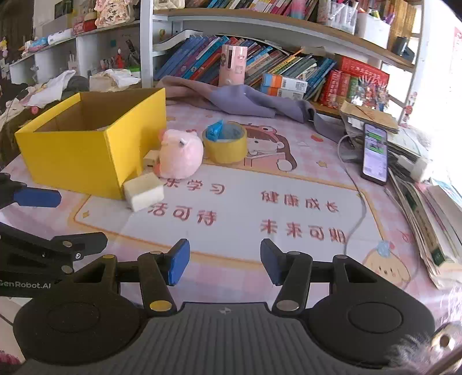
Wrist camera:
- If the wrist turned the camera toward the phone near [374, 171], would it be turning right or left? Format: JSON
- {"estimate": "right"}
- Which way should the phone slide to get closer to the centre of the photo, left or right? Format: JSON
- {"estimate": "left"}
